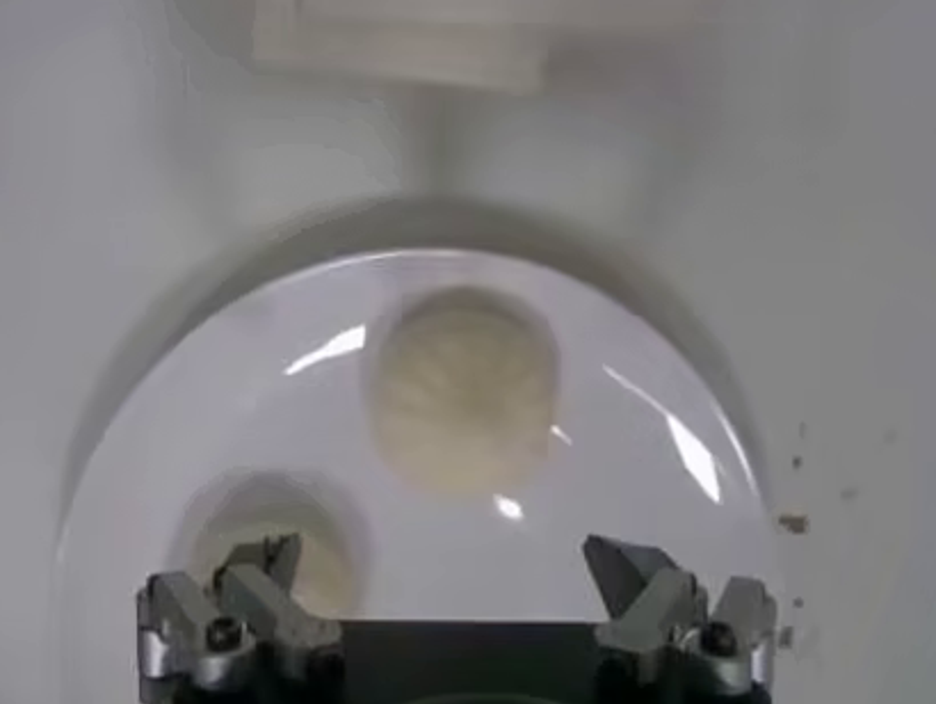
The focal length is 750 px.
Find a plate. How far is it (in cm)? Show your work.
Position in the image: (236, 442)
Endpoints: (57, 580), (704, 386)
Apparent size = √((704 - 57)² + (580 - 386)²) = 675 px
True size ≈ 28.3 cm
Distance from the camera = focal length × true size / apparent size = 750 × 28.3 / 675 = 31.4 cm
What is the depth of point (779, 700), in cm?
36.0
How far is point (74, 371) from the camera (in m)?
0.322
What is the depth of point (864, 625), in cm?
36.2
